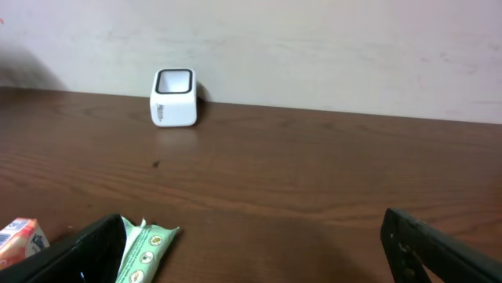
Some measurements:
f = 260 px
(1) Depth check: which is nearer the camera, the scanner or the orange box? Tell me briefly.
Solution: Closer: the orange box
(2) How wide is the scanner from the gripper's point of view in mm? Tell me briefly.
Solution: Just about 86 mm.
(3) From this vantage point, how far off is the mint-green packet in mm? Tell me briefly.
Solution: It's roughly 240 mm from the lens.
